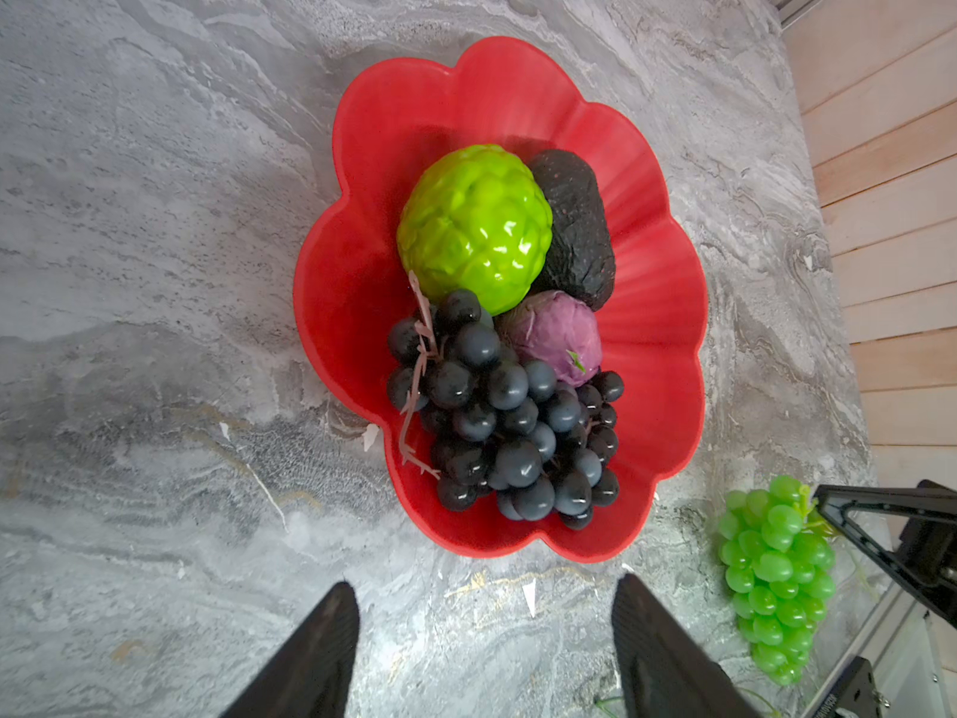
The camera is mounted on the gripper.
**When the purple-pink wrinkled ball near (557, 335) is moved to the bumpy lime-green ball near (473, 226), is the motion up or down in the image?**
up

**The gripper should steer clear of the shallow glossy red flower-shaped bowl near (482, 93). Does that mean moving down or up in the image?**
down

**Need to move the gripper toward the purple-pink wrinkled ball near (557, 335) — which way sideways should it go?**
right

